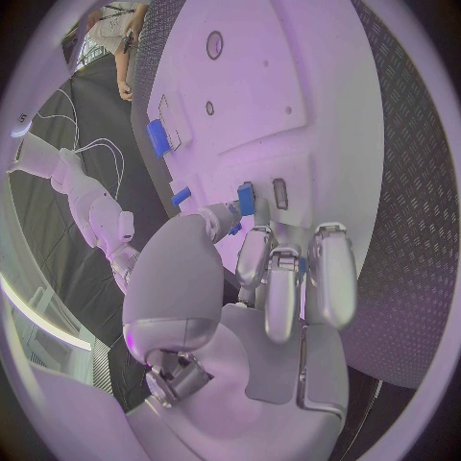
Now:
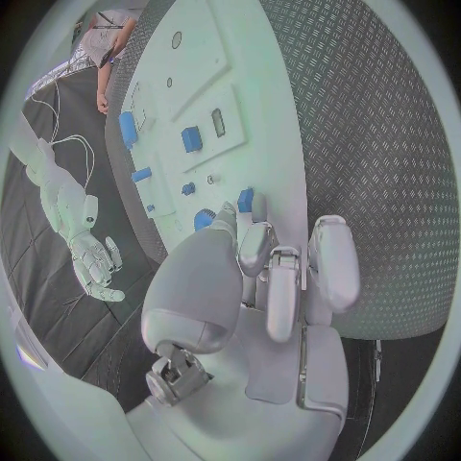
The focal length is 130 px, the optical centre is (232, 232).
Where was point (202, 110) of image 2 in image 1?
[260, 168]
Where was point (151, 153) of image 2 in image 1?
[189, 171]
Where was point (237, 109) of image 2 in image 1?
[309, 193]
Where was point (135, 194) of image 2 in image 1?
[171, 192]
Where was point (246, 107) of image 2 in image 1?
[319, 190]
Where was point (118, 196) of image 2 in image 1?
[150, 177]
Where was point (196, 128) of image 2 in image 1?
[251, 185]
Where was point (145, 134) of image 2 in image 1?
[180, 150]
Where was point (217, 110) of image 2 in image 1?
[282, 181]
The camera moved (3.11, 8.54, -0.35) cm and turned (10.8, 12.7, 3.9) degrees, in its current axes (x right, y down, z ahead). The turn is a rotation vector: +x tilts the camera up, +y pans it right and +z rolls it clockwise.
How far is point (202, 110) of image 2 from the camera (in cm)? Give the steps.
Match in image 1: (260, 168)
Lens distortion: too large to triangulate
Estimated depth ≈ 12.1 cm
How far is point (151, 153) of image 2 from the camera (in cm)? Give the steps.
Match in image 1: (189, 171)
Lens distortion: too large to triangulate
Estimated depth ≈ 21.4 cm
